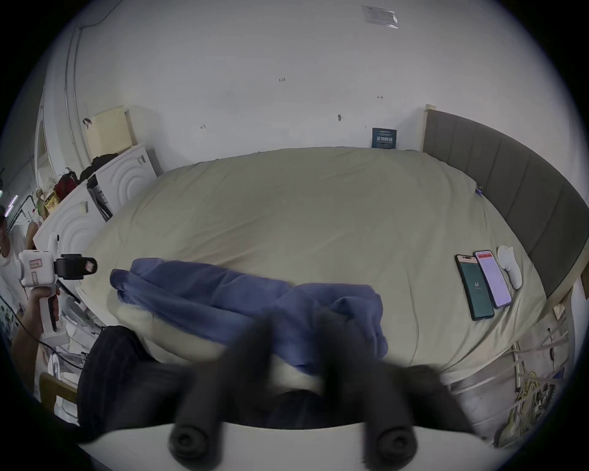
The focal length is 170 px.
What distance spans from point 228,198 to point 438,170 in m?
0.92

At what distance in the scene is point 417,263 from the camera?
0.994 feet

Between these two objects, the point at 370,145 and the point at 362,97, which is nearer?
the point at 362,97

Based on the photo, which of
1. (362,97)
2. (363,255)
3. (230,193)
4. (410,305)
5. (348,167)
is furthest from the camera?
(362,97)

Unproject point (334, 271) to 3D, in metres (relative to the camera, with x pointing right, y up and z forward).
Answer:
(0.077, -0.068, 0.323)

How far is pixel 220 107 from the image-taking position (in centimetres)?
93.5

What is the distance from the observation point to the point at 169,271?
31.3 cm

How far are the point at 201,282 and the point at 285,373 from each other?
226mm

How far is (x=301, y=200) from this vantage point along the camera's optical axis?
51.6cm

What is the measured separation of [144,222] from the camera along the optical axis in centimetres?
56.5

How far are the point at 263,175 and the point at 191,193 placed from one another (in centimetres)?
33.8

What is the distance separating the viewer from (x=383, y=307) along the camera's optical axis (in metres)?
0.26

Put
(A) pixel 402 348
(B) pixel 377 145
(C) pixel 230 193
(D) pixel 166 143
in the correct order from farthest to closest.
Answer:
(D) pixel 166 143 > (B) pixel 377 145 > (C) pixel 230 193 > (A) pixel 402 348

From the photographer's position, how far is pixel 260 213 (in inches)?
19.24

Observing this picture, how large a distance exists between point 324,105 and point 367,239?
3.232 feet

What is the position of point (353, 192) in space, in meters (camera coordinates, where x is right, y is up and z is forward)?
(0.186, 0.136, 0.519)

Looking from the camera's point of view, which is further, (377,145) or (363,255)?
(377,145)

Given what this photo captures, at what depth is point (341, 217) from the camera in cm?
43.6

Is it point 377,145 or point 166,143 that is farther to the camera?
point 166,143

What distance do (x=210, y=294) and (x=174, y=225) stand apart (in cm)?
37.2

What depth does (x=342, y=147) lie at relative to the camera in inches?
37.39

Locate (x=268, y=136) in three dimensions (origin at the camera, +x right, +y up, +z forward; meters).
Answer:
(-0.179, 0.687, 1.072)

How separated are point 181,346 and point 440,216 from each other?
0.68m
